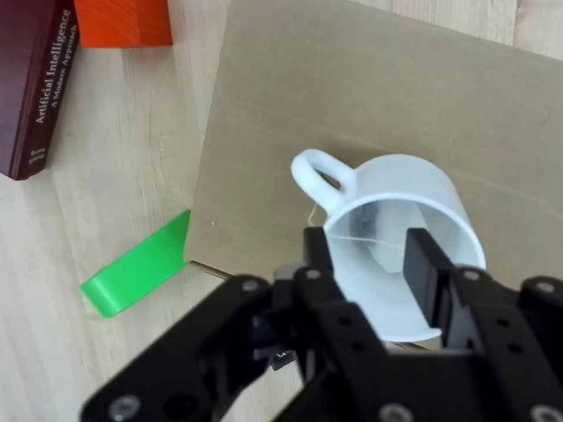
**Question:** How far off is point <491, 324> from whoever took this picture? In mm, please.
**Answer:** Looks like 95 mm.

**Question:** How much distance separates the camera from point <348, 89>? In mm, please.
**Answer:** That's 264 mm.

**Question:** I'd like the distance from the camera to point <192, 228>. In mm, please.
**Answer:** Approximately 328 mm.

